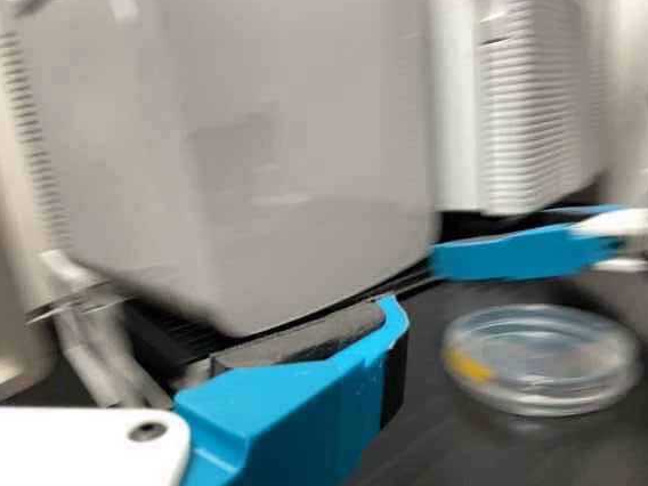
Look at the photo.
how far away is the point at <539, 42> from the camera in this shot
It's about 46.9 cm away.
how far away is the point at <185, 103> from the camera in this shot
It's about 30.3 cm away.
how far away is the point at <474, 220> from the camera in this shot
It's about 52.6 cm away.
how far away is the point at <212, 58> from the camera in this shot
It's about 31.1 cm away.
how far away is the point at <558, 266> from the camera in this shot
It's about 35.1 cm away.
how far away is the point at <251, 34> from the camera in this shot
It's about 32.8 cm away.
